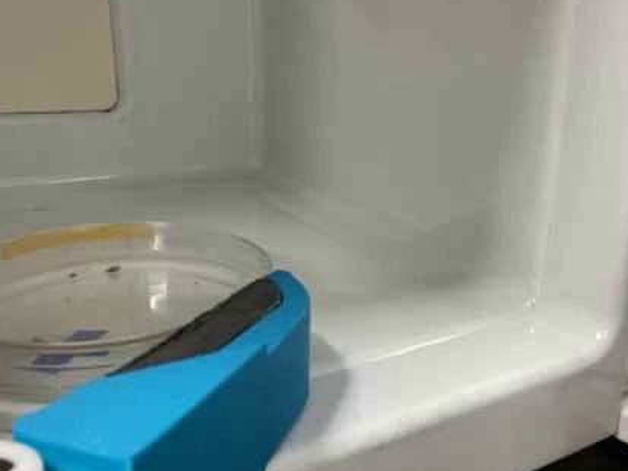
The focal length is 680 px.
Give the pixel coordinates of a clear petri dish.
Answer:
(90, 300)

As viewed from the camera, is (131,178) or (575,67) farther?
(131,178)

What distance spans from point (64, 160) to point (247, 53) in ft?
0.354

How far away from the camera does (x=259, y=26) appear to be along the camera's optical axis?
363 mm

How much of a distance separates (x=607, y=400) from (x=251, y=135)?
240 millimetres

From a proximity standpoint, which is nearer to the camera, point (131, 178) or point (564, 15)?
point (564, 15)

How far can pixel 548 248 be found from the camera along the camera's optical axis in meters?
0.219

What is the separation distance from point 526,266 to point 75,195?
232 millimetres

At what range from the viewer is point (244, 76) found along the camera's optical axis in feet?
1.213

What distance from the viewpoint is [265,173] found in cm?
38.5

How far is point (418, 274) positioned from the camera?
0.867ft

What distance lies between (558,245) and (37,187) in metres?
0.264

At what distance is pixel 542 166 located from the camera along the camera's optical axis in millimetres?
217

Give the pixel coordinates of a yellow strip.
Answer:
(75,239)

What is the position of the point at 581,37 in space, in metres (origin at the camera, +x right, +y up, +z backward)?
(0.079, 0.059, -0.197)

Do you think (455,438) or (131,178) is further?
(131,178)

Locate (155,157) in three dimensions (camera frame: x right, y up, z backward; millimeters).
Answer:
(-83, 42, -372)

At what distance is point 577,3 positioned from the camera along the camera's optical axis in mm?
197

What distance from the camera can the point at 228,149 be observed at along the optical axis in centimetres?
38.1
